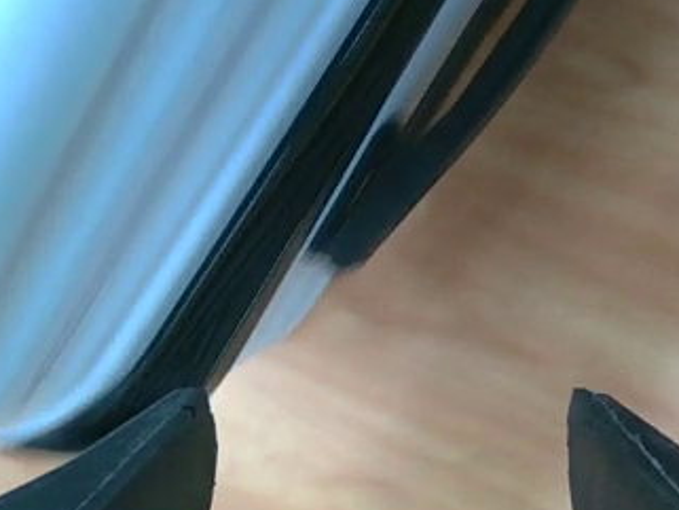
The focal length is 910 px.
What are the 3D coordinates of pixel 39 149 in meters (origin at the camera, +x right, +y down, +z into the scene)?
(-0.044, -0.015, 0.137)

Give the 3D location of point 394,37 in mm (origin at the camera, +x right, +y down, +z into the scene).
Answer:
(12, -46, 196)

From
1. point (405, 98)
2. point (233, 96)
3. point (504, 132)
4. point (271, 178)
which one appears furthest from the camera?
point (504, 132)

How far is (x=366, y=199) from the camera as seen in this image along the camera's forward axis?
9.93 inches

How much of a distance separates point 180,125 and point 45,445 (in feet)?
0.300

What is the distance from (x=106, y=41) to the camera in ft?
0.439

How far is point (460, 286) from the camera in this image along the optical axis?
1.106 feet

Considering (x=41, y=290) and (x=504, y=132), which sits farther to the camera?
(x=504, y=132)

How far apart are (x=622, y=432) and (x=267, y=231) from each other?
11.3cm

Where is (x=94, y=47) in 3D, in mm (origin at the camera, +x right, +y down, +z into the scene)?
(-35, -29, 133)

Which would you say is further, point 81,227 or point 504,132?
point 504,132

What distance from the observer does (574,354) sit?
0.326m

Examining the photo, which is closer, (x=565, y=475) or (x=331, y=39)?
(x=331, y=39)

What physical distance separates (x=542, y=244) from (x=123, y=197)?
19.6 centimetres

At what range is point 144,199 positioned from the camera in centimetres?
17.2

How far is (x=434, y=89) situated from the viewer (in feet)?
0.806

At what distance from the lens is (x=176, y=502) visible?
123 mm

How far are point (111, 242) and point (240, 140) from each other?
0.033m

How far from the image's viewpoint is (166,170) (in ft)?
0.564

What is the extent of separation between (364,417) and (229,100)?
205 millimetres

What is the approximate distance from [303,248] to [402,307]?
0.116 meters

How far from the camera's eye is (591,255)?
1.056 feet

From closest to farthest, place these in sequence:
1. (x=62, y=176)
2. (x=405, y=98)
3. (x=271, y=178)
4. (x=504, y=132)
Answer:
1. (x=62, y=176)
2. (x=271, y=178)
3. (x=405, y=98)
4. (x=504, y=132)
